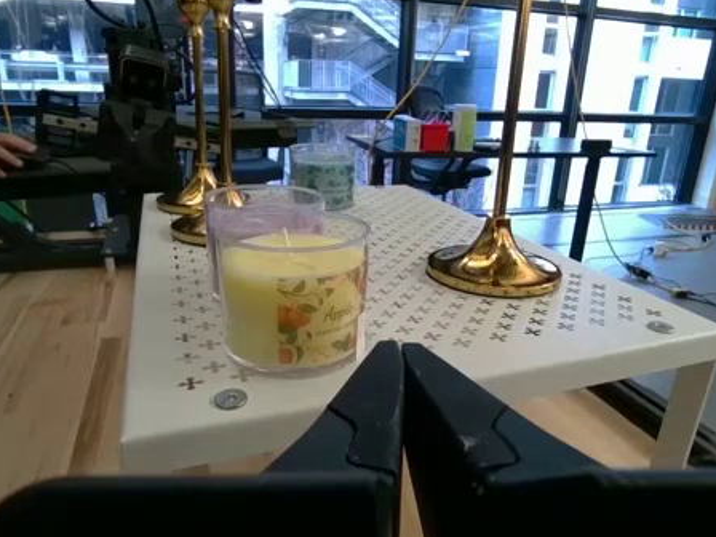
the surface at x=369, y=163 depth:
2.77 meters
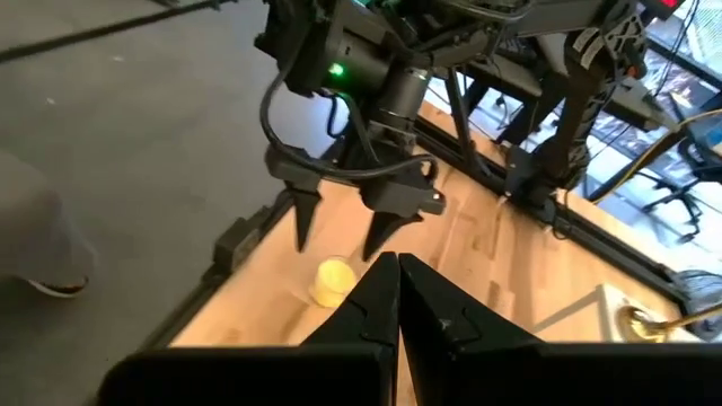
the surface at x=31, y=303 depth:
1.04 meters
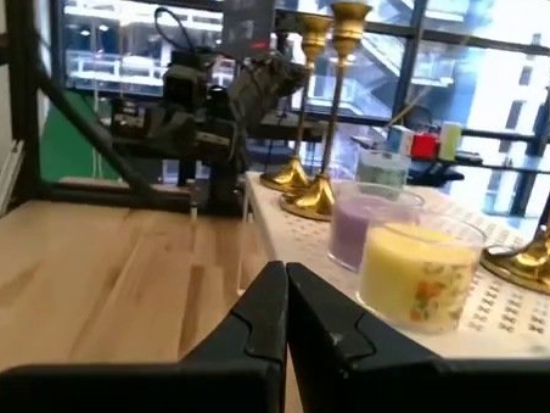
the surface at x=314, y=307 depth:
0.08 meters
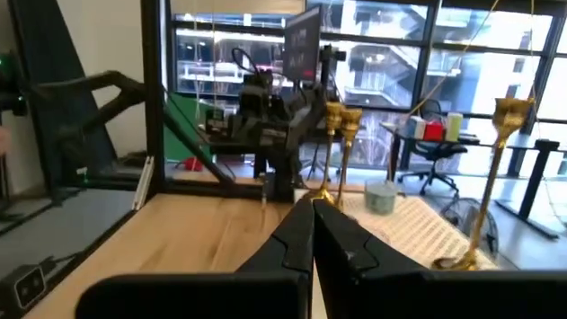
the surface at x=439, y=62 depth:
3.78 meters
